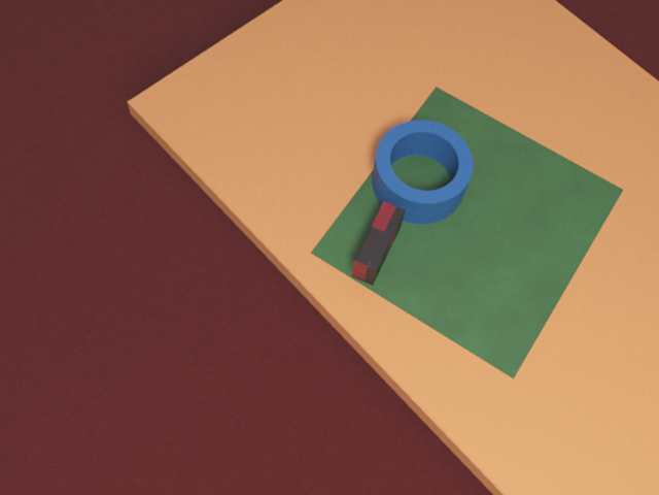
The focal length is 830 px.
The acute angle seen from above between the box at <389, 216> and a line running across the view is 65 deg.
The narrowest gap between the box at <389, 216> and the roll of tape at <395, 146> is 1 centimetre.
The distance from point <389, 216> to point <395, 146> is 9 centimetres.
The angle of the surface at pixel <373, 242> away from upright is 90 deg.
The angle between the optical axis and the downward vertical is 26 deg.
